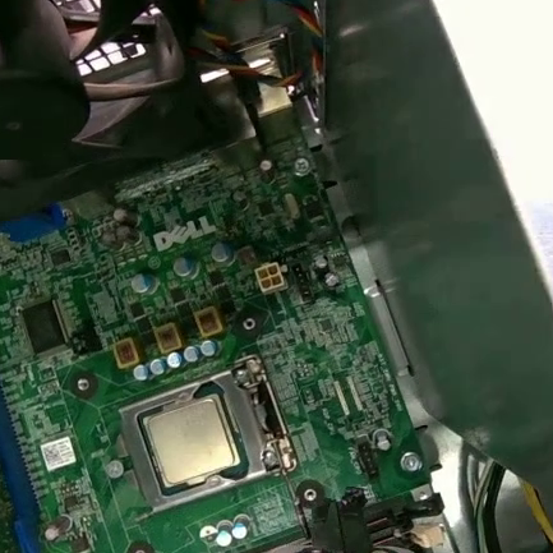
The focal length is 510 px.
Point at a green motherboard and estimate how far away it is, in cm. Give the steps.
Location: (183, 341)
Edge pixels: (12, 424), (368, 305)
Span in pixels = sqrt((368 - 12)^2 + (424 - 305)^2) = 375 px
Physical span: about 16.0 cm
Distance = focal length * physical span / span in pixels = 510 * 16.0 / 375 = 21.8 cm
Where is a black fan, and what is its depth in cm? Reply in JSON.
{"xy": [4, 133], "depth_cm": 12.3}
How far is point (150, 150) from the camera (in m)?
0.163
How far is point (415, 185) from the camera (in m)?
0.117
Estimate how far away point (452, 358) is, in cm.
14.3
